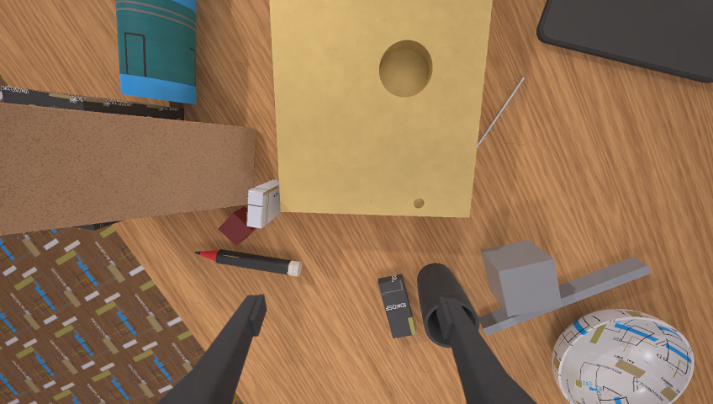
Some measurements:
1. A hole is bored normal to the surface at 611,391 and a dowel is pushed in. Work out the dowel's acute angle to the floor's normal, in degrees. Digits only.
46
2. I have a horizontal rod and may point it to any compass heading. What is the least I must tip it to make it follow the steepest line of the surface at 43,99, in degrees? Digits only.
0
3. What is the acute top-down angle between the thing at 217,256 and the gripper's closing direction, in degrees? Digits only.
6
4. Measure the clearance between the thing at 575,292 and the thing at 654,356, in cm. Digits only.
1.6
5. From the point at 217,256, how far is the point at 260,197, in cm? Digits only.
10.9
